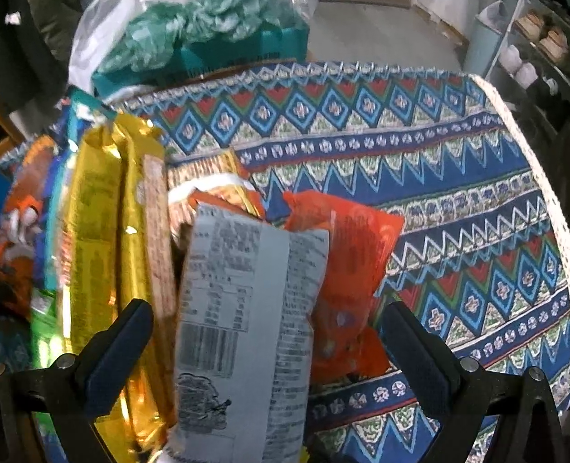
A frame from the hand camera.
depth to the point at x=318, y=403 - 157mm
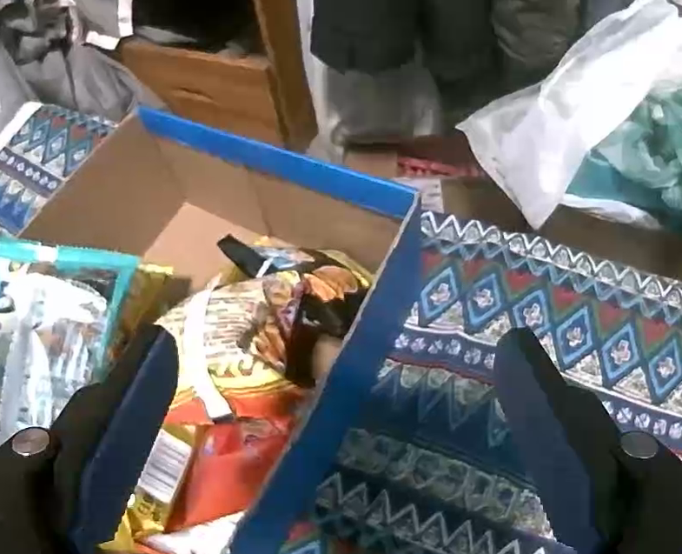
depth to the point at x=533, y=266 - 357mm
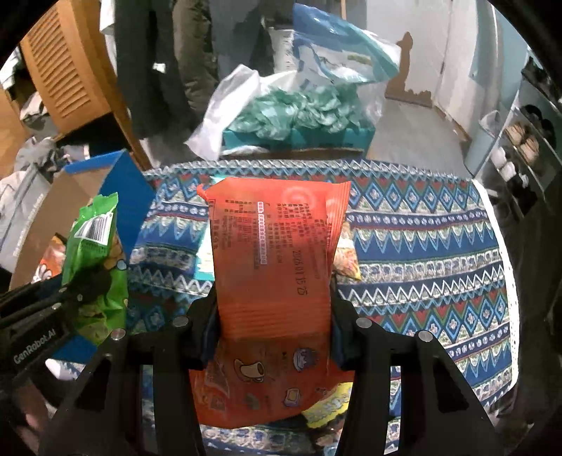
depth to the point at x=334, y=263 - 230mm
